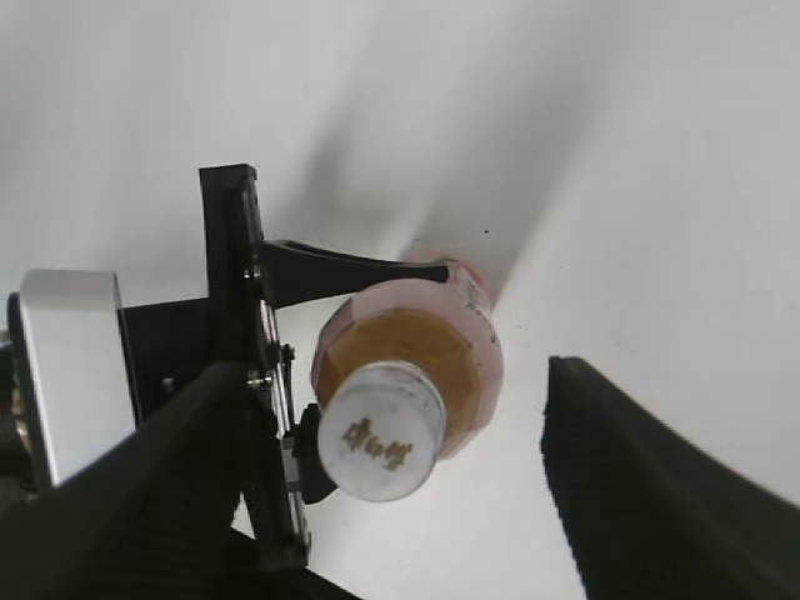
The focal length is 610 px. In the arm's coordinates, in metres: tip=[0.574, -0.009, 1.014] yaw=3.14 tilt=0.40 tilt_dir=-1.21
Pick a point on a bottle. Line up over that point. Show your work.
Bottle: at (419, 344)
Where the gripper would land: (405, 388)
Error right in the picture ≈ 0.000 m
Error up in the picture ≈ 0.004 m
Picture right, in the arm's axes = (cos(yaw), sin(yaw)) = (cos(3.14), sin(3.14)) = (-1.000, 0.002)
Picture up, in the arm's axes = (-sin(yaw), cos(yaw)) = (-0.002, -1.000)
Move = error right * picture right + error up * picture up = 0.000 * (-1.000, 0.002) + 0.004 * (-0.002, -1.000) = (0.000, -0.004) m
Target = tip + move = (0.574, -0.009) + (0.000, -0.004) = (0.574, -0.013) m
Distance to move = sqrt(0.000^2 + (-0.004)^2) = 0.004 m
Lined up to begin with (within 0.02 m)? 0.004 < 0.02, so yes
